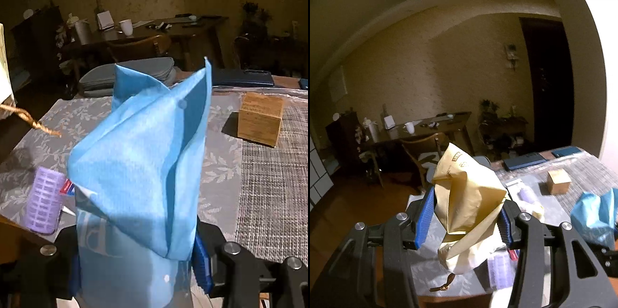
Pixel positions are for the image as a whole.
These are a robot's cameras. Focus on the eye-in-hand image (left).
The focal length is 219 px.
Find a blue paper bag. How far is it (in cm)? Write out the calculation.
Pixel: (147, 173)
Edges: (74, 196), (198, 205)
Span in pixels = sqrt((198 - 74)^2 + (205 - 196)^2) = 124 px
Actual span: about 4.8 cm
Distance = focal length * actual span / span in pixels = 219 * 4.8 / 124 = 8.5 cm
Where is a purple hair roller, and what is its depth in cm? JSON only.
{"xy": [44, 204], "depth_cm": 21.7}
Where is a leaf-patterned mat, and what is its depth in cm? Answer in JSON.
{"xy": [218, 166], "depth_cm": 25.3}
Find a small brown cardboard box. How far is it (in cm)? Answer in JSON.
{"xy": [260, 120], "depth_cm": 24.0}
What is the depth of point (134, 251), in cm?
7.5
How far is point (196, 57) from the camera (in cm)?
180.5
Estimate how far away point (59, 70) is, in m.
2.722
